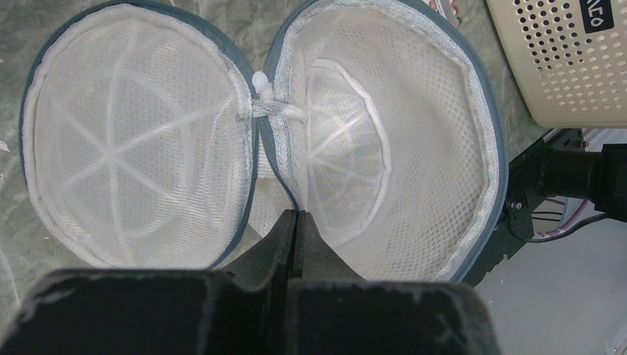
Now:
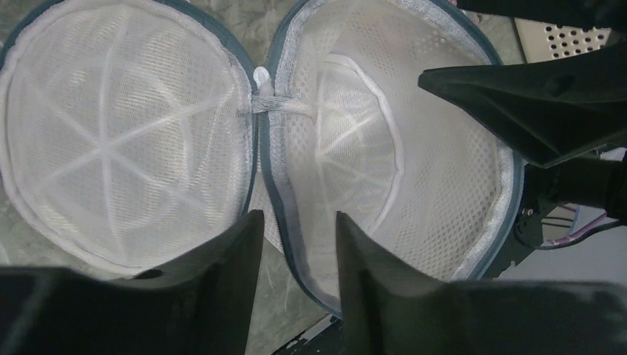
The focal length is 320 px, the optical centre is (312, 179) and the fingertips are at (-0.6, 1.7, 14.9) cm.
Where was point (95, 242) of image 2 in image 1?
[105, 249]
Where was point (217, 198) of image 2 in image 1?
[218, 206]
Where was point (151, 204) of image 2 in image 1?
[154, 211]
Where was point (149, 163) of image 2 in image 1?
[152, 169]
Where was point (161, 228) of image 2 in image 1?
[164, 236]
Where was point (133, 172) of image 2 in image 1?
[137, 179]
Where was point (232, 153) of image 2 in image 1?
[232, 159]
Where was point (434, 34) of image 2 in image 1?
[419, 40]
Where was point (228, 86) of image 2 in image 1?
[228, 92]
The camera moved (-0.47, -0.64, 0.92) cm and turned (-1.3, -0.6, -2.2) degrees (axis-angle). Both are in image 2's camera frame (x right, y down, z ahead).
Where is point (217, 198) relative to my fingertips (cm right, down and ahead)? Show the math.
Same point in image 1: (218, 206)
Lens distortion: small
Without the rotation = (218, 206) rotated by (1.3, 0.6, 2.2) degrees = (221, 195)
Disparity in x = 221 - 217 = 4 px, too small to triangulate
Estimated depth: about 17.3 cm
Right of the camera = (x - centre x) * depth / focal length = (217 - 312) * 17.3 / 320 = -5.1 cm
Down from the camera = (y - centre y) * depth / focal length = (198 - 179) * 17.3 / 320 = 1.0 cm
From the fingertips = (right, down, depth) - fingertips = (-5.1, 1.0, 17.3) - (-0.6, 1.7, 14.9) = (-4.5, -0.7, 2.4) cm
Between the fingers? no
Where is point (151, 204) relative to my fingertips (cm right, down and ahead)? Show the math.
Same point in image 1: (154, 211)
Lens distortion: small
Without the rotation = (154, 211) rotated by (1.3, 0.6, 2.2) degrees = (157, 198)
Disparity in x = 157 - 151 = 6 px, too small to triangulate
Estimated depth: about 18.9 cm
Right of the camera = (x - centre x) * depth / focal length = (151 - 312) * 18.9 / 320 = -9.5 cm
Down from the camera = (y - centre y) * depth / focal length = (204 - 179) * 18.9 / 320 = 1.5 cm
From the fingertips = (right, down, depth) - fingertips = (-9.5, 1.5, 18.9) - (-0.6, 1.7, 14.9) = (-8.9, -0.2, 4.0) cm
Between the fingers? no
